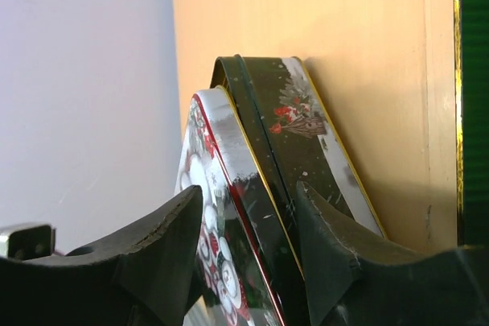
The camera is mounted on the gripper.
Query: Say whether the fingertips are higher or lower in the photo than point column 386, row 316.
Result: Higher
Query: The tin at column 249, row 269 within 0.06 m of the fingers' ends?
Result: Yes
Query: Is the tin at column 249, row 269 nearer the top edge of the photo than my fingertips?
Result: No
